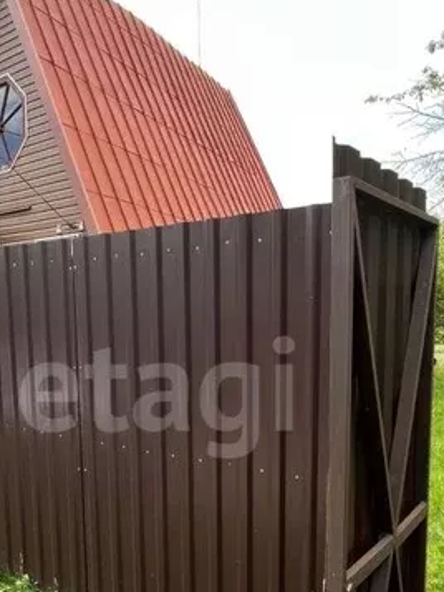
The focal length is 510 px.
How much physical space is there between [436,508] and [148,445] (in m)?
2.74

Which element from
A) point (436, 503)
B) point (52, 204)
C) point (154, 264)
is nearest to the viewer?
point (154, 264)

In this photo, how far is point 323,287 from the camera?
6.60ft

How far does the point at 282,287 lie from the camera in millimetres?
2101

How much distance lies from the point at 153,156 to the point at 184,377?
20.1 ft

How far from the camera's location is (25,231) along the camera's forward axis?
7.46 metres

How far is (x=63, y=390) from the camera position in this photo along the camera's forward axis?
8.92ft

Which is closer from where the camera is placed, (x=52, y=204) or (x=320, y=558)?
(x=320, y=558)

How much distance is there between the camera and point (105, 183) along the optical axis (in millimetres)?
6603

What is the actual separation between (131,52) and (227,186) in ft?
8.86

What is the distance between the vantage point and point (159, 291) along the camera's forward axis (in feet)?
7.92

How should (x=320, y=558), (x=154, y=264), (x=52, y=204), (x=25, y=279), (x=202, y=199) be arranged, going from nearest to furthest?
(x=320, y=558) → (x=154, y=264) → (x=25, y=279) → (x=52, y=204) → (x=202, y=199)

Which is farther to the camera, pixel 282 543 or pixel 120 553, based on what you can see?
pixel 120 553

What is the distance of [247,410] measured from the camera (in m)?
2.16

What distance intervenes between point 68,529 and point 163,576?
67cm

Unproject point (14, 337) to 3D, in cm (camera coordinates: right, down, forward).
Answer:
(-125, 25, 291)

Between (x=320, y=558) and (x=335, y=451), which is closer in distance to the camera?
(x=335, y=451)

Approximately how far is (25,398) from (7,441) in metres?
0.35

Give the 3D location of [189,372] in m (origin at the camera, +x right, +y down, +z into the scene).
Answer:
(-0.16, 0.37, 2.33)

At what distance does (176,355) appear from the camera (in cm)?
236

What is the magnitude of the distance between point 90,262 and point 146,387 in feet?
2.36

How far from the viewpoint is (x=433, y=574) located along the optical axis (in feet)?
10.0

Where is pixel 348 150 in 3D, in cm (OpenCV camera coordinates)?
(29, -34, 136)
